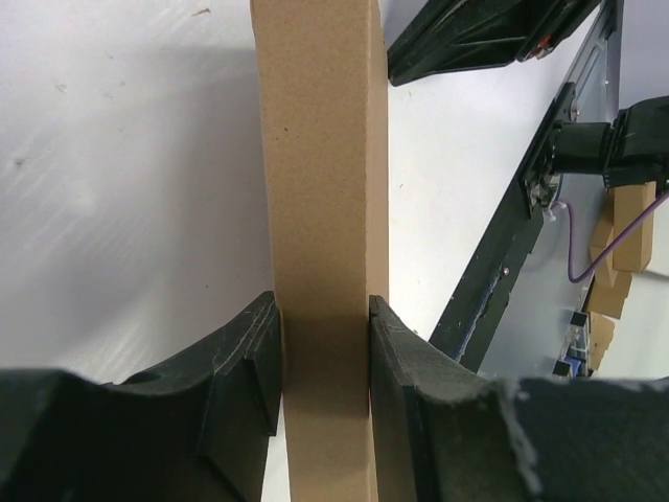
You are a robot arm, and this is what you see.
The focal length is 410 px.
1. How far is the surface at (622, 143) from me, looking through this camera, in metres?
0.441 m
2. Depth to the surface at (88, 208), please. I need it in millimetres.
148 mm
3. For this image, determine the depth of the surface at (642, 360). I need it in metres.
2.007 m
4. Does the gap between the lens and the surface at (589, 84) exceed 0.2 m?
yep
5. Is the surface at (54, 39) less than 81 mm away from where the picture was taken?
nope
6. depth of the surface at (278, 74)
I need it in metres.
0.106 m
